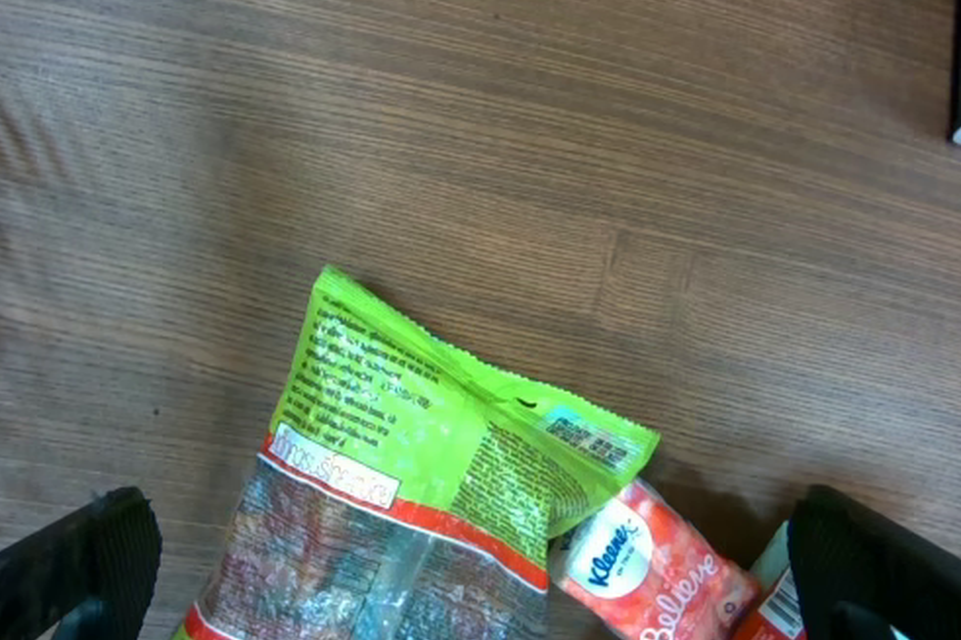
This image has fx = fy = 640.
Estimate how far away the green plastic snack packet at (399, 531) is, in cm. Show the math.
Actual size ≈ 11.4 cm
Edge pixels: (258, 459), (542, 605)
Size in pixels = √((542 - 258)² + (605 - 459)²) = 319 px
Depth = focal length · actual size / size in pixels = 640 · 11.4 / 319 = 22.9 cm
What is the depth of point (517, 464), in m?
0.223
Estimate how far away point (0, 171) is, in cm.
23.9
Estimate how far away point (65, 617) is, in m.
0.076
